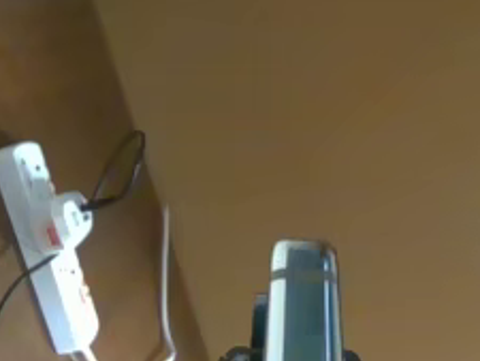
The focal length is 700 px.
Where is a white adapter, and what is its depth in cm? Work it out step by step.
Pixel: (50, 221)
Edge pixels: (26, 145), (93, 341)
Apparent size = √((93 - 26)² + (341 - 145)²) = 207 px
True size ≈ 20.4 cm
Distance = focal length · true size / apparent size = 700 · 20.4 / 207 = 69.0 cm
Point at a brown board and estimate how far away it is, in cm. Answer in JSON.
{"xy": [404, 60], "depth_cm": 96.7}
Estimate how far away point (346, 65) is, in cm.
97.8
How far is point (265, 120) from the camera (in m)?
1.007
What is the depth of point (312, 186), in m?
1.015
